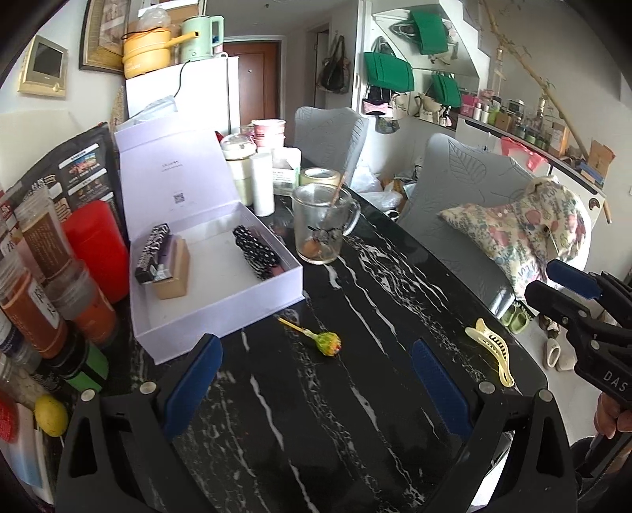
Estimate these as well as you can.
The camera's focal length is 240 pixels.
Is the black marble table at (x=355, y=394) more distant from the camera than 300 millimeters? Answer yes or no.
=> No
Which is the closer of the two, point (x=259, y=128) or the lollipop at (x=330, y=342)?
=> The lollipop at (x=330, y=342)
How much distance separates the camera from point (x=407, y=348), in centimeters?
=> About 27.8 centimeters
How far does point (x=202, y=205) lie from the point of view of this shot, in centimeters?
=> About 39.8 centimeters
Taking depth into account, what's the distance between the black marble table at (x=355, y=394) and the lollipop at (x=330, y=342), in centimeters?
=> About 6.6 centimeters
